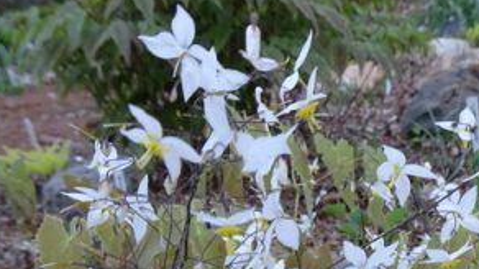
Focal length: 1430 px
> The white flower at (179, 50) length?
about 0.038m
